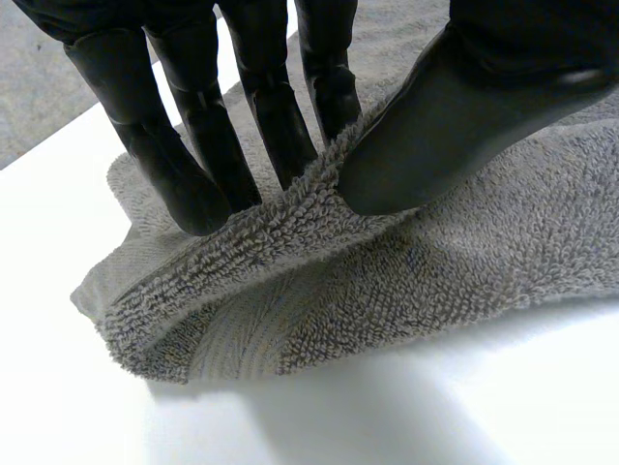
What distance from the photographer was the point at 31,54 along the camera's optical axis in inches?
21.15

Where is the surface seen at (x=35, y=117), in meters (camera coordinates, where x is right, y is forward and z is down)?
(-0.416, 0.569, -0.179)

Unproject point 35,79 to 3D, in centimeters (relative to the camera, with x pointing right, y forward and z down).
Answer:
(-40.3, 55.1, -22.8)

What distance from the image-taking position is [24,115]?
560mm

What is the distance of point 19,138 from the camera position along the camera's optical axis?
56.8 centimetres

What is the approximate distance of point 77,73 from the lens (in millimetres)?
578

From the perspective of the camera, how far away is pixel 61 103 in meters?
0.580

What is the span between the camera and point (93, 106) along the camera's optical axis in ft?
1.992

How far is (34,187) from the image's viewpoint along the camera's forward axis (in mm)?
489

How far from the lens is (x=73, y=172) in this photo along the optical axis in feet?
1.566

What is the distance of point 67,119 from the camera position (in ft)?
1.946

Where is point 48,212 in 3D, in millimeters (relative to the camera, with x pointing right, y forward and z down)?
(-302, 435, -27)
